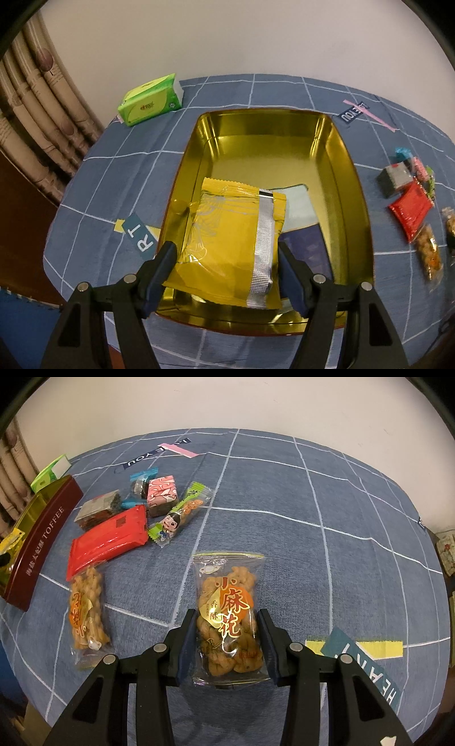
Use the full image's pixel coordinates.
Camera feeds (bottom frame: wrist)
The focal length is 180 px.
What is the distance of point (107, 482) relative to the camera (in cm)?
22.6

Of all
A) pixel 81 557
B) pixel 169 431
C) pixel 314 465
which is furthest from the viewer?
pixel 169 431

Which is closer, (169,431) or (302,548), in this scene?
(302,548)

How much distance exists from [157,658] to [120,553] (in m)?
0.123

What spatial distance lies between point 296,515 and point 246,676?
0.538ft

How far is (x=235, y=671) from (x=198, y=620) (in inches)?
1.61

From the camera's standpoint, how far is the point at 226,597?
4.41 inches

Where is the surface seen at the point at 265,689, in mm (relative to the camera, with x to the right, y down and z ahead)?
(27, 85, 101)

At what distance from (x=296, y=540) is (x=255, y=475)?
11.4cm

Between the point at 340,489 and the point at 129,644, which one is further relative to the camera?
the point at 340,489

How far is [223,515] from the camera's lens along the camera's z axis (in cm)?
17.5

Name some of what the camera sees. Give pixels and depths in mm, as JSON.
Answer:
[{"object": "twist snack bag", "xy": [227, 615], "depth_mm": 105}, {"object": "blue cloth", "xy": [285, 505], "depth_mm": 183}]

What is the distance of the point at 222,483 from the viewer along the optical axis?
0.658ft

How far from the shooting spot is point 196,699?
97mm

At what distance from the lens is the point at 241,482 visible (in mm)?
201

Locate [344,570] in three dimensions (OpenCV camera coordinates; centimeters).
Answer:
(11.5, 0.1, 14.4)

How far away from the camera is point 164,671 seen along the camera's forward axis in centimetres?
6.4

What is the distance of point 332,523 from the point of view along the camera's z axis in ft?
0.566
